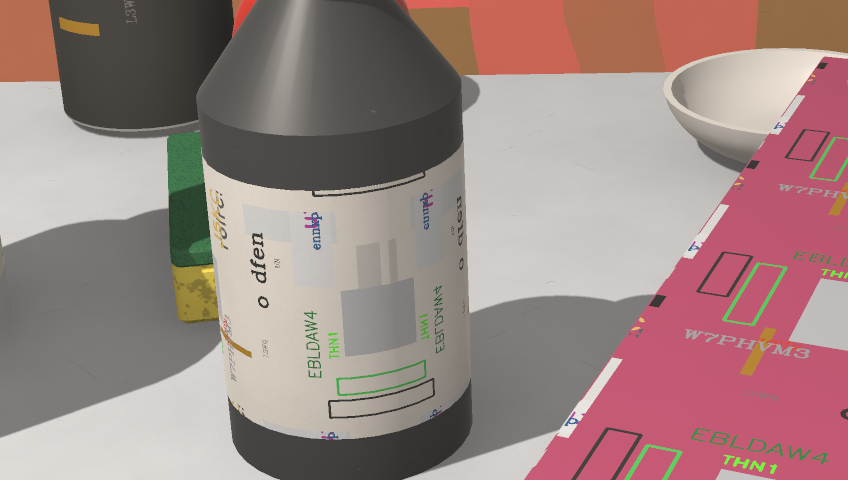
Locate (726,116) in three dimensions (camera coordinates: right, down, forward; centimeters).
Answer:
(11.9, -4.8, 63.9)

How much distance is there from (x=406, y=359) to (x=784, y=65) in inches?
11.82

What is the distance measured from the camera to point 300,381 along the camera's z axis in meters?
0.411

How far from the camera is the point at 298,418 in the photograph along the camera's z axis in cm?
41.6

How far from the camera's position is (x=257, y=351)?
414 mm

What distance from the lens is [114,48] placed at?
641 millimetres

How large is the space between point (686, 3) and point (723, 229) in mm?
532

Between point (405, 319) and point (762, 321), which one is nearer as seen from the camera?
point (762, 321)

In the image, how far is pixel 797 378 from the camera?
1.149 feet

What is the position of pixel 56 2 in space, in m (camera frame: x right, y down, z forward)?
(-0.146, -0.095, 0.648)

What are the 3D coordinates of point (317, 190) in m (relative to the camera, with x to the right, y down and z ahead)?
(-0.025, -0.012, 0.387)

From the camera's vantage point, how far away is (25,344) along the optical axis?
0.502 m

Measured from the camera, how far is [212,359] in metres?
0.489

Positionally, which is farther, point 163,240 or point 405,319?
point 163,240

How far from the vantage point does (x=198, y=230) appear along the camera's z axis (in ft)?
1.677

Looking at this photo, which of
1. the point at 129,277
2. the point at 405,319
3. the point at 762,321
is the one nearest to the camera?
the point at 762,321

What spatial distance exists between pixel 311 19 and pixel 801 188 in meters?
0.146

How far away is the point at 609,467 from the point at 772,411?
41 millimetres

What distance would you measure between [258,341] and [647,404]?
113 millimetres

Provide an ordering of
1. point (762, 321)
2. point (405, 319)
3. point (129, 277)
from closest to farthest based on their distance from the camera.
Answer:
point (762, 321), point (405, 319), point (129, 277)

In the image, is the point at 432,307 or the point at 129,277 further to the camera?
the point at 129,277

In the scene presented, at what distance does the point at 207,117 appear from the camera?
39.7cm

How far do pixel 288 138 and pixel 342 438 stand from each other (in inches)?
3.25
